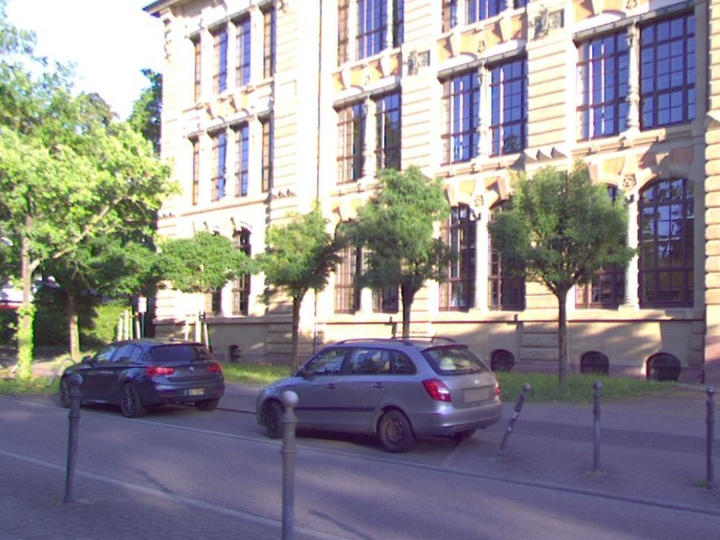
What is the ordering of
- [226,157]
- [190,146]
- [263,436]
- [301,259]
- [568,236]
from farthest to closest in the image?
[190,146], [226,157], [301,259], [568,236], [263,436]

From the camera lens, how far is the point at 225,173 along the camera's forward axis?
3676cm

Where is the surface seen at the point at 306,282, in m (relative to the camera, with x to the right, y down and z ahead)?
(-1.51, 0.36, 24.61)

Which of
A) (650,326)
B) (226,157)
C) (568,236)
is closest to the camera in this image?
(568,236)

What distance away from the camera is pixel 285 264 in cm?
2409

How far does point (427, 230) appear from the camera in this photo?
20813 mm

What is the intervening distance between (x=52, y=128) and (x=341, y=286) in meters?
11.8

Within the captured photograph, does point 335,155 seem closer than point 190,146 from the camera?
Yes

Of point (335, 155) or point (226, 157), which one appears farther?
point (226, 157)

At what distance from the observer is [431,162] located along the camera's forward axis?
28747 millimetres

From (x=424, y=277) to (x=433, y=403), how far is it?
34.4 feet

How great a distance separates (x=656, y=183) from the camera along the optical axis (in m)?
22.6

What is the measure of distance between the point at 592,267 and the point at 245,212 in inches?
810

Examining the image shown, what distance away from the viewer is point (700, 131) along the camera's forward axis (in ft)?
69.3

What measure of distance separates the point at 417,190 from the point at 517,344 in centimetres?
693

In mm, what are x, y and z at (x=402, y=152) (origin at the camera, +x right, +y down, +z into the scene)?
(1559, -4032, 29671)

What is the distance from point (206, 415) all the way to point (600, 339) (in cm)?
1201

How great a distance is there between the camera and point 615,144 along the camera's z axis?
912 inches

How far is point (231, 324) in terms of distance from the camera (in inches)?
1399

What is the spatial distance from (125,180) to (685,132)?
1519 cm

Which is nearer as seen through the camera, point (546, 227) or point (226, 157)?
point (546, 227)

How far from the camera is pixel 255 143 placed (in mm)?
35402

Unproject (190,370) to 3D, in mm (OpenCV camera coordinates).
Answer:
(-3151, 1848, 15998)
